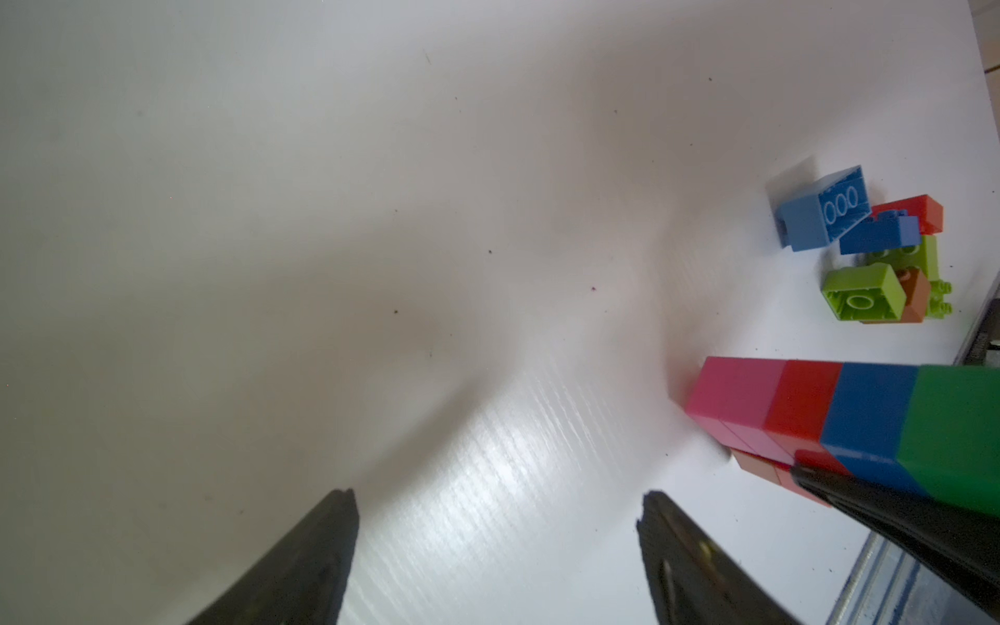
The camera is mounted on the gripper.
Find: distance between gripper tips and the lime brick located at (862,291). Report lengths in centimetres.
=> 28.6
